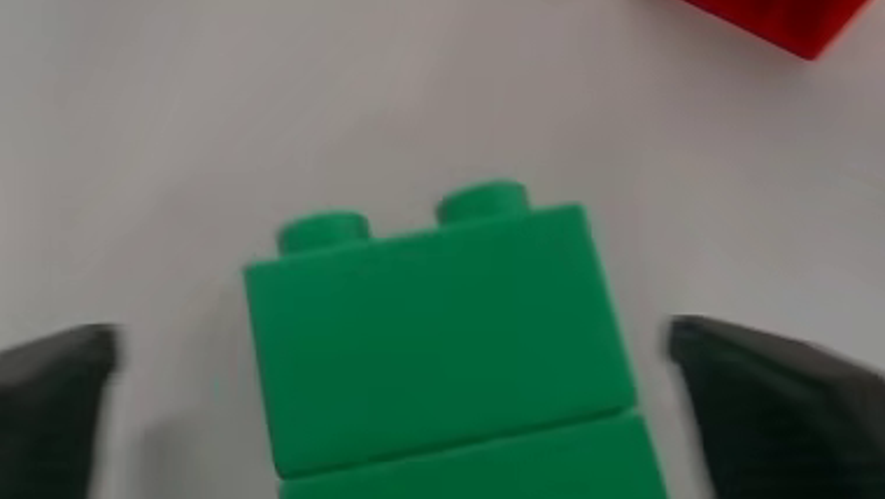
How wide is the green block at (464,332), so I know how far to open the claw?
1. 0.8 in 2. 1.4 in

1

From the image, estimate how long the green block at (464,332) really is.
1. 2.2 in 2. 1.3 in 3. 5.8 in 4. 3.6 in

2

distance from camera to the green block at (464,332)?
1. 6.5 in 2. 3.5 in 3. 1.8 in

2

